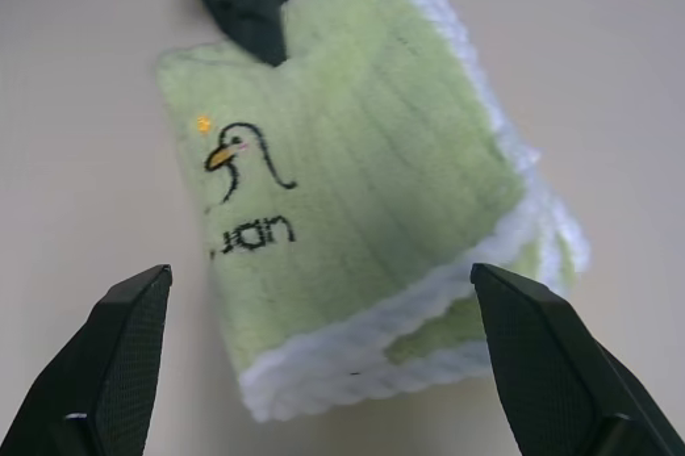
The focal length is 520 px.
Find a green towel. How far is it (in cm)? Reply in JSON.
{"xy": [360, 170], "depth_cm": 20.9}
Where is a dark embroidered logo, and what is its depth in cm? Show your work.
Location: (253, 235)
Edges: (223, 242), (292, 226)
Size in the image = √((292 - 223)² + (242 - 226)²) = 71 px
Real size ≈ 2.8 cm
Depth = focal length · real size / size in the image = 520 · 2.8 / 71 = 20.5 cm
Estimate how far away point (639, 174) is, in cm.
20.4
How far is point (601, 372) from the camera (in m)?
0.079
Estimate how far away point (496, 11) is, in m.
0.271
